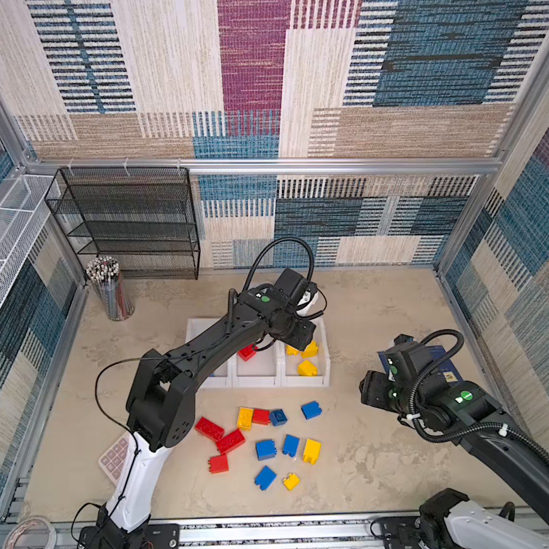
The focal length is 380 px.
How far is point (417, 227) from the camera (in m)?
1.150
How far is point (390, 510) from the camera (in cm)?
79.7
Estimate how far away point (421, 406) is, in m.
0.568
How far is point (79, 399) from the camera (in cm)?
95.5
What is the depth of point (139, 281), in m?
1.208
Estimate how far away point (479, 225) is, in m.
1.072
